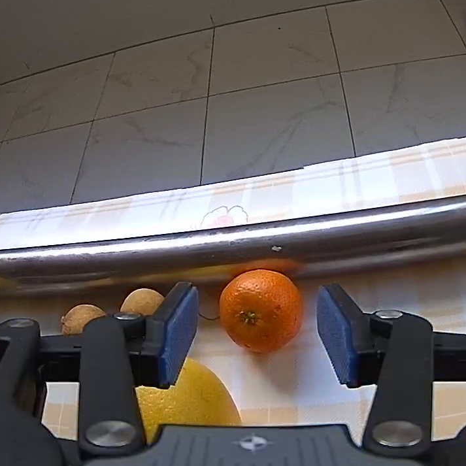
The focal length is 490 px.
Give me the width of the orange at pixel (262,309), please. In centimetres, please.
approximately 3.4 centimetres

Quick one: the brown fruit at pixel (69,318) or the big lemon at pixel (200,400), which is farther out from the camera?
the brown fruit

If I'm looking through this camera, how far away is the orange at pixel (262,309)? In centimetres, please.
approximately 19.0 centimetres

